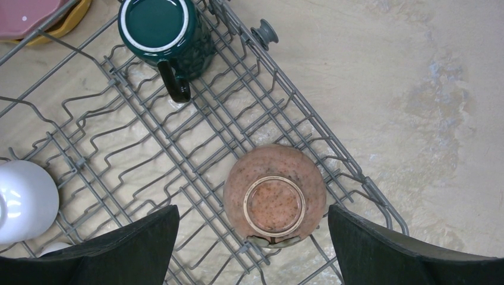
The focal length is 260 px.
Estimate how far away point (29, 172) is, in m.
0.332
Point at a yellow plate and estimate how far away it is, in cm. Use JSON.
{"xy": [67, 24], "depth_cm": 34.5}
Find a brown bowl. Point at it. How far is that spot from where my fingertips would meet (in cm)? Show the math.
Where the fingertips would meet: at (252, 209), depth ≈ 14.6 cm
Brown bowl: at (275, 185), depth ≈ 27.5 cm
Forward = object depth - fingertip depth = 27.5 - 14.6 = 12.9 cm
Right of the fingertips ≈ 2.2 cm
Down from the fingertips ≈ 0.6 cm
Straight-line distance = √(forward² + right² + down²) = √(12.9² + 2.2² + 0.6²) = 13.1 cm
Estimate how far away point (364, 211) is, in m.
0.343
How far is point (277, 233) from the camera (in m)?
0.272
